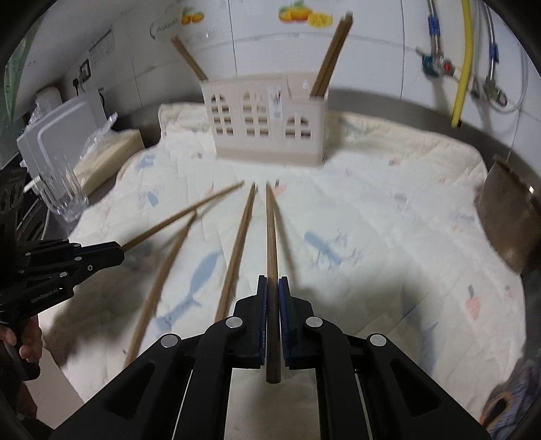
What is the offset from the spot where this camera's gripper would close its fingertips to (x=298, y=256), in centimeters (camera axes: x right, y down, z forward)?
(2.4, -1.2, 5.9)

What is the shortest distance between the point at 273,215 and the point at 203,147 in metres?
0.260

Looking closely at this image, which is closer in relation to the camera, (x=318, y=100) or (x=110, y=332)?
(x=110, y=332)

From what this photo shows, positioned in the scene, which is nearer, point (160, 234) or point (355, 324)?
point (355, 324)

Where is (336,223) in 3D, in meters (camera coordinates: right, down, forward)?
(0.070, -0.007, 0.214)

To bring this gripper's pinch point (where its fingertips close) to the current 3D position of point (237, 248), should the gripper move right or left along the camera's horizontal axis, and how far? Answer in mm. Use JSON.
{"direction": "left", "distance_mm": 32}

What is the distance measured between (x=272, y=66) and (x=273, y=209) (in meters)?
0.306

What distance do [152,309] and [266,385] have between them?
0.116 m

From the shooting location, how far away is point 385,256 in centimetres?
17.8

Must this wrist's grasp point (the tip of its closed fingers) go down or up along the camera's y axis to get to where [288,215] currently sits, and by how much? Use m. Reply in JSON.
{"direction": "up", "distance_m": 0.053}

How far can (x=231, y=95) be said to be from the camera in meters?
0.253

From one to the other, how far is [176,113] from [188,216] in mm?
315

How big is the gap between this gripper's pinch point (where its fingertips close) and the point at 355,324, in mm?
73

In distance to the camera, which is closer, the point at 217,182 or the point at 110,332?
the point at 110,332

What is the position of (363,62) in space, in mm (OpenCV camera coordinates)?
(168, -302, 254)

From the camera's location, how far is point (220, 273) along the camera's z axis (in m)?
0.181

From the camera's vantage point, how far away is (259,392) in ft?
0.355

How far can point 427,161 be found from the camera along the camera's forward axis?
28.7 centimetres

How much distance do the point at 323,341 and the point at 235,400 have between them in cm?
9.4

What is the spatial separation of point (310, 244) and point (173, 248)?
143mm

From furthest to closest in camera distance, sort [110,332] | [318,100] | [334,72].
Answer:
[334,72] > [318,100] > [110,332]

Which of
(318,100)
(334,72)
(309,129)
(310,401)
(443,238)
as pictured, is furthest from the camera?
(334,72)

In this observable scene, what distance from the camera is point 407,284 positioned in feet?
0.502

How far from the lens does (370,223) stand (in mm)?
210

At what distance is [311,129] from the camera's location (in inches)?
10.25

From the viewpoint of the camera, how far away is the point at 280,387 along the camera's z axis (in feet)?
0.360

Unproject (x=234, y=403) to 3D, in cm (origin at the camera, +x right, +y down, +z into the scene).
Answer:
(-2.4, 11.6, 10.2)
